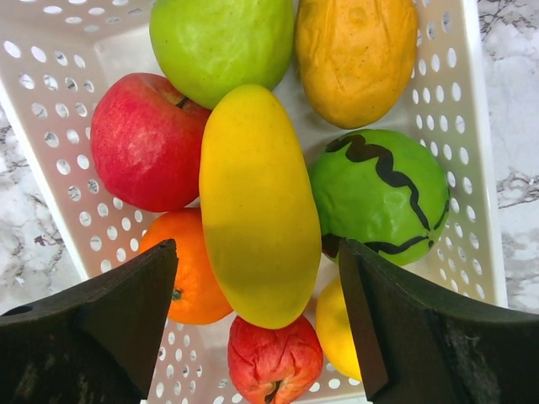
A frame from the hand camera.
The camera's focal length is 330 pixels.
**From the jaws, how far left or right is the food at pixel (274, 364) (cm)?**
Right 0.7 cm

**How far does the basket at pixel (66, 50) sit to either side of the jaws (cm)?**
Left 11.5 cm

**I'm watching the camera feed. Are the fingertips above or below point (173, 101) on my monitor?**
Below

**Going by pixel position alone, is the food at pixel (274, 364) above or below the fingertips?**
Below

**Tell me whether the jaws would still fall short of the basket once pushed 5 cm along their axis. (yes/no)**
Yes

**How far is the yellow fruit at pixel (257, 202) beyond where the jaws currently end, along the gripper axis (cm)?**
1.0 cm

